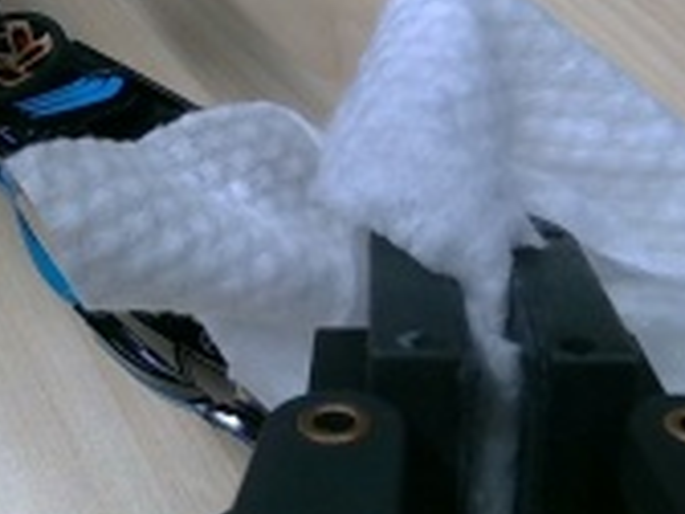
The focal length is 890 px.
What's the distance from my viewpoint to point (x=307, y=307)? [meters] Close to 0.101 m.
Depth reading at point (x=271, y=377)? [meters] About 0.111 m from the camera.
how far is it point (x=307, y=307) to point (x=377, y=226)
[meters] Estimated: 0.012 m.
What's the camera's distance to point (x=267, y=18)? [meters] Roughly 0.248 m from the viewpoint.
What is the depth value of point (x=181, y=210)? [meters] 0.098 m from the camera.
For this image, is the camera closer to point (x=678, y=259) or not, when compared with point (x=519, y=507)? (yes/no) no
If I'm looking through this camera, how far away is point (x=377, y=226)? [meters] 0.099 m or so.
